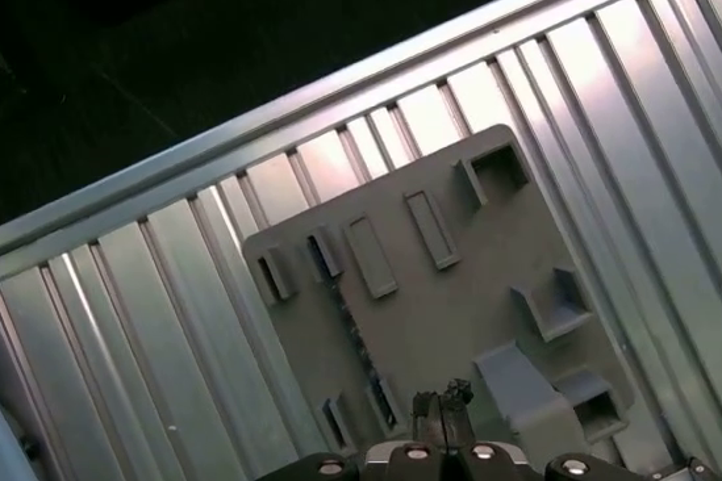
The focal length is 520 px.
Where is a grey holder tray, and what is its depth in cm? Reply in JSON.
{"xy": [426, 277], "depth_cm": 36.2}
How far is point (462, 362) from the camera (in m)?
0.358
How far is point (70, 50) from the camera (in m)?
1.189
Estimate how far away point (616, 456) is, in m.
0.362
